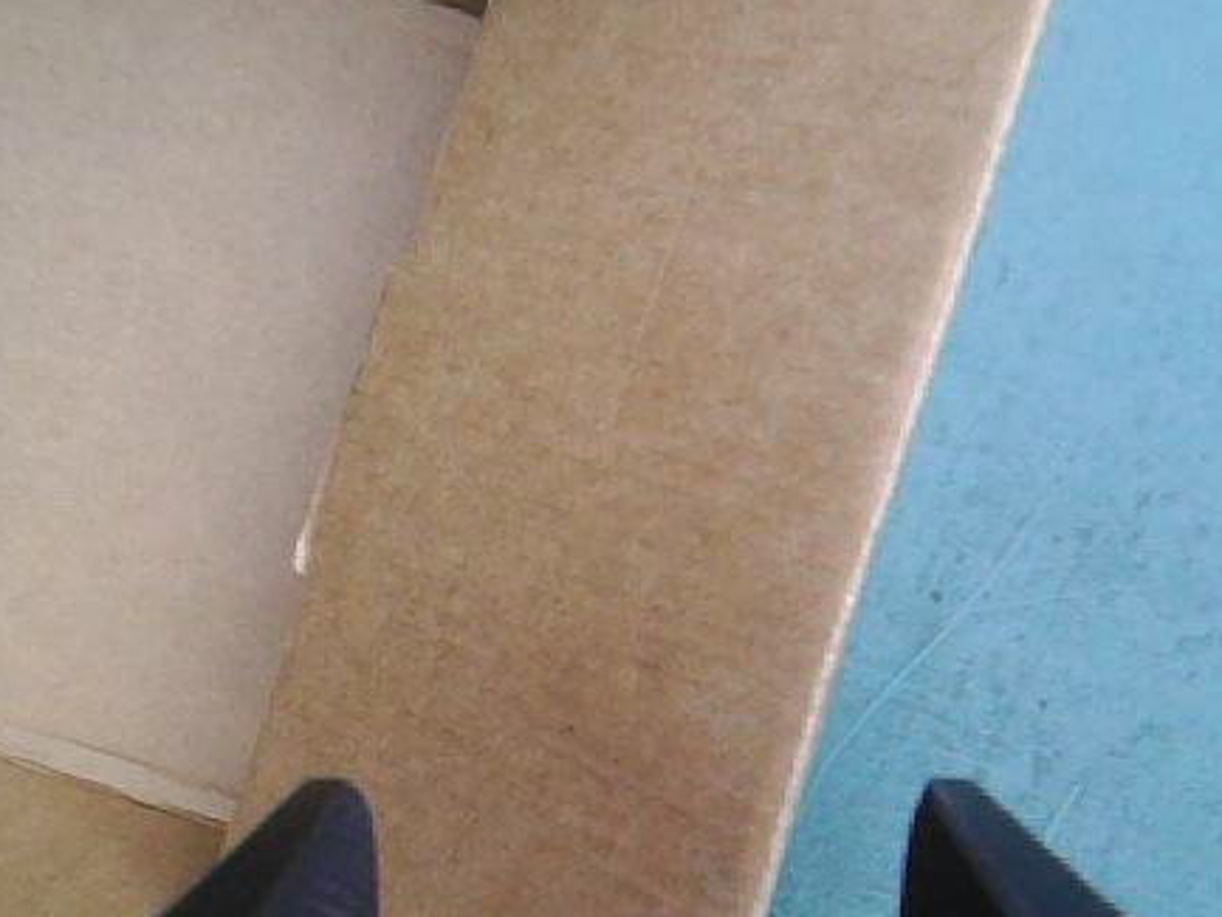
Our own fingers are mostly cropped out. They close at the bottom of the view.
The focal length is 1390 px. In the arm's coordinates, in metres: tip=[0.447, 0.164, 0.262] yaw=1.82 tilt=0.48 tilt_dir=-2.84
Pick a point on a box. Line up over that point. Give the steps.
Box: pixel (100, 196)
Going straight down, the gripper lands at: (638, 758)
Error right in the picture ≈ -0.115 m
Error up in the picture ≈ 0.116 m
Picture right, in the arm's axes = (cos(yaw), sin(yaw)) = (cos(1.82), sin(1.82)) = (-0.247, 0.969)
Picture up, in the arm's axes = (-sin(yaw), cos(yaw)) = (-0.969, -0.247)
Move = error right · picture right + error up · picture up = -0.115 · (-0.247, 0.969) + 0.116 · (-0.969, -0.247) = (-0.084, -0.140) m
New position = tip + move = (0.447, 0.164) + (-0.084, -0.140) = (0.363, 0.024) m
Length of the move = √((-0.084)² + (-0.140)²) = 0.163 m
Lined up before moving (within 0.02 m)? 0.163 ≥ 0.02, so no
